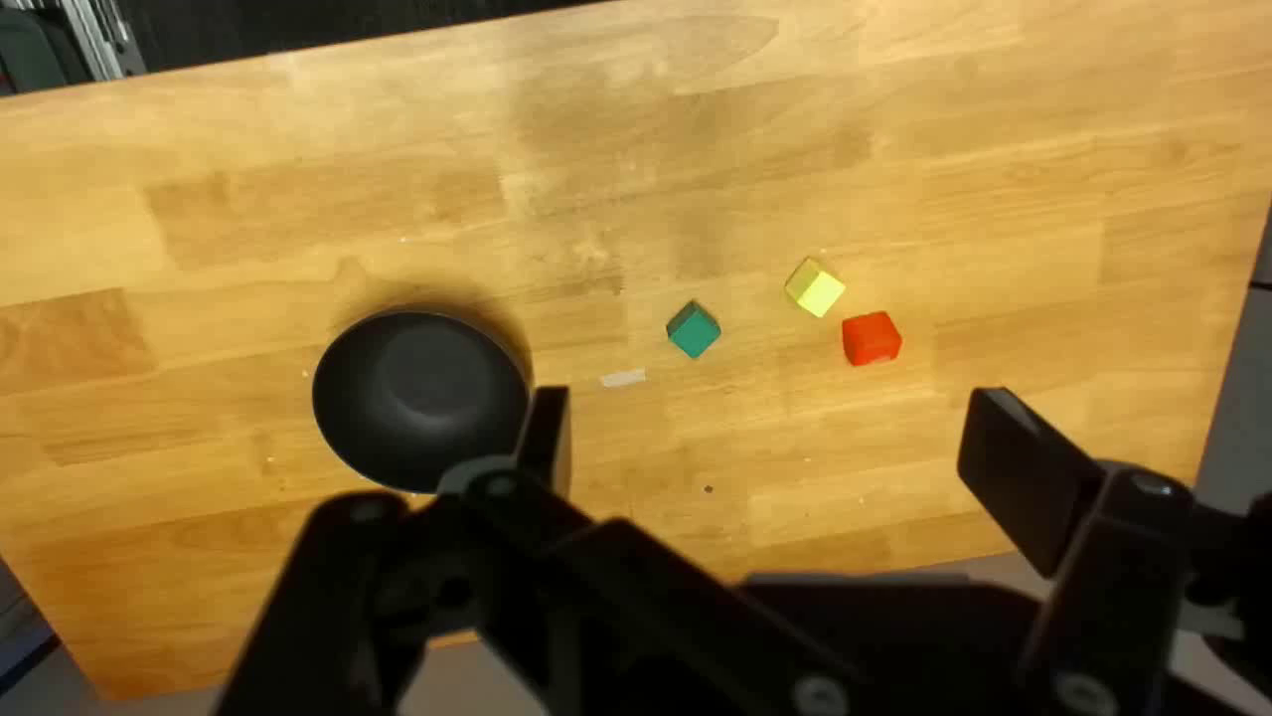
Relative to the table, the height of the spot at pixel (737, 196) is 0.0 centimetres.
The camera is 57.7 centimetres above the table.
